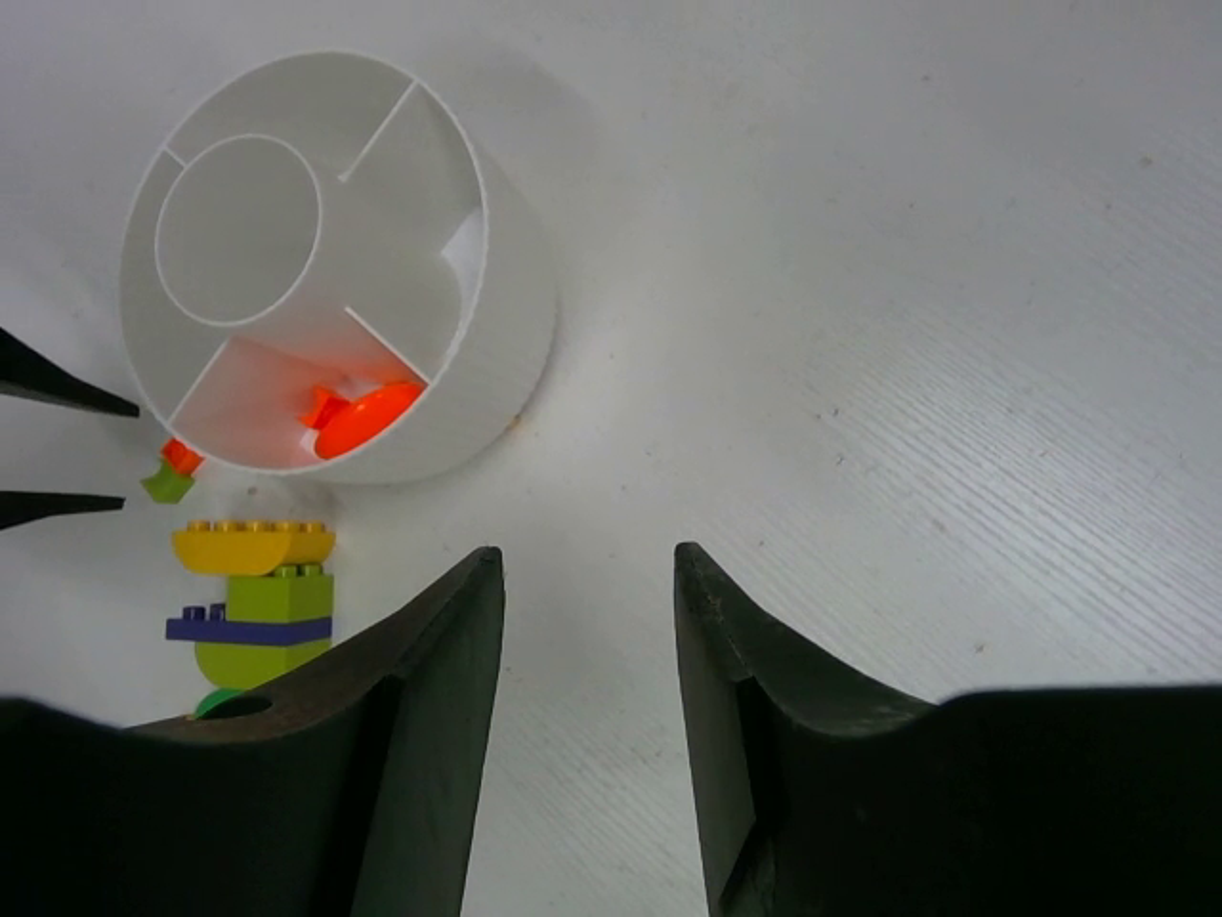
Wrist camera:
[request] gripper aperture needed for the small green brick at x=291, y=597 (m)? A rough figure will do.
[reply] 0.02
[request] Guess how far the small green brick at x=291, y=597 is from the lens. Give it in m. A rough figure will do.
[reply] 0.32
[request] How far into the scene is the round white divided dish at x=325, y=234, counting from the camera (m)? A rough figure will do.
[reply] 0.22
